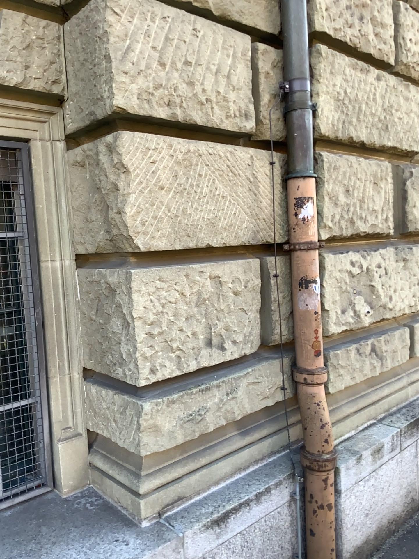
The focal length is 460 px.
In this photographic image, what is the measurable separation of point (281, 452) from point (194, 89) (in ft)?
5.67

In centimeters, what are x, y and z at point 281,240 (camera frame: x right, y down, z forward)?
(36, -17, 230)

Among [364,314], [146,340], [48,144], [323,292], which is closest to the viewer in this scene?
[146,340]

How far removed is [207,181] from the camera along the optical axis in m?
1.95

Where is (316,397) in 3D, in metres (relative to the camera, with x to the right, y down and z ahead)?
(0.51, 0.59, 2.18)

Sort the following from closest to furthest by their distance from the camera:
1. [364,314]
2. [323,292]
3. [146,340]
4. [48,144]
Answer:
1. [146,340]
2. [48,144]
3. [323,292]
4. [364,314]

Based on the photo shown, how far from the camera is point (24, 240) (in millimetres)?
2045

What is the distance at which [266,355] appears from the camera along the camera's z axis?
87.5 inches

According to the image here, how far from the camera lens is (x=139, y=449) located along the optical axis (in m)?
1.77

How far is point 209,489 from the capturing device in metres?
2.00

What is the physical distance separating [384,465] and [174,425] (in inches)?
52.4

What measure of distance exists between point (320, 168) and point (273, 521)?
169cm

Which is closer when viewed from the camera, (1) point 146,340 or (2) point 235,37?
(1) point 146,340

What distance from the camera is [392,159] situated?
2.81 metres

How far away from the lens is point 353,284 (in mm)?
2475

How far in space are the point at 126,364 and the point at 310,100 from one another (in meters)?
1.52

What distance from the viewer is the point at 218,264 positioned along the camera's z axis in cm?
200

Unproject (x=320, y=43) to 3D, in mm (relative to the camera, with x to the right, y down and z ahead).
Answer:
(556, -1137, 2283)

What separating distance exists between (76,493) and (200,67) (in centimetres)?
190

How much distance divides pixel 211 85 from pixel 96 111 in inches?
19.9

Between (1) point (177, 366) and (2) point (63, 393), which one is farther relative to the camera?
(2) point (63, 393)

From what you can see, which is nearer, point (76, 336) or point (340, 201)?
point (76, 336)

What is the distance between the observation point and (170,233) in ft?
6.00
